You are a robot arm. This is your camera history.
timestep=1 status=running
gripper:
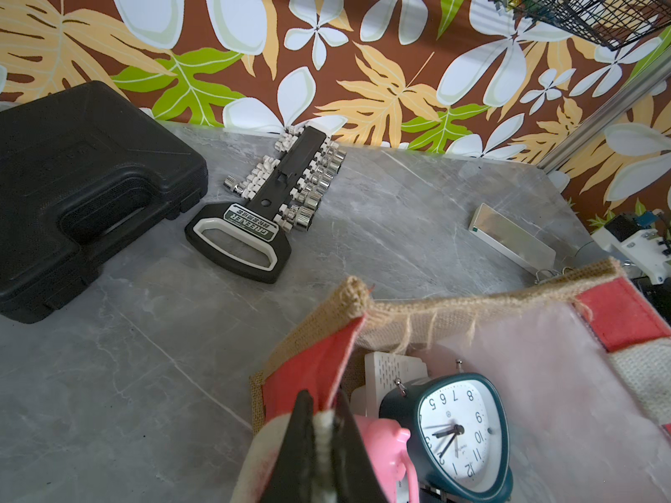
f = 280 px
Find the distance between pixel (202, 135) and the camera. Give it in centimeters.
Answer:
approximately 43.7cm
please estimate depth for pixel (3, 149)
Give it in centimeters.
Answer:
approximately 25.7cm
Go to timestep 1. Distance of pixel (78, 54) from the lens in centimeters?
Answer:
approximately 35.4cm
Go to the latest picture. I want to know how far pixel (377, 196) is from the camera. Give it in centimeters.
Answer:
approximately 50.7cm
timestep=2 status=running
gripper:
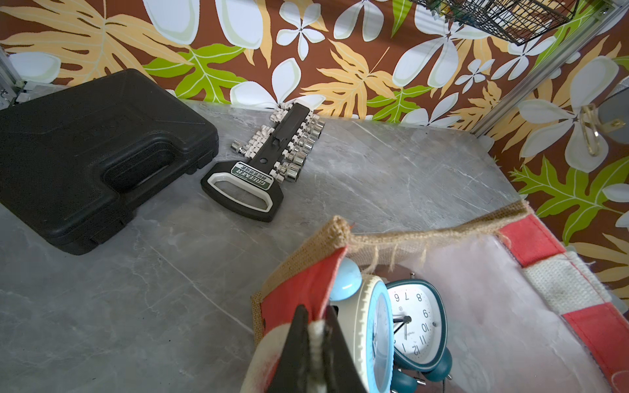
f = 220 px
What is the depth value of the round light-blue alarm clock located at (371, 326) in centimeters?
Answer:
approximately 14.2cm
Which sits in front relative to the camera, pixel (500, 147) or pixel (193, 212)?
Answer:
pixel (193, 212)
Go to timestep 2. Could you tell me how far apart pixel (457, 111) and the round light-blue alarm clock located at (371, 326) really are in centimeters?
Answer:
approximately 79.0cm
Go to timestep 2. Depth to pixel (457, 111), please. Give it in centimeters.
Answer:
approximately 71.6cm
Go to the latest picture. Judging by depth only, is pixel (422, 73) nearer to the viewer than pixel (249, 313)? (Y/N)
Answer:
N
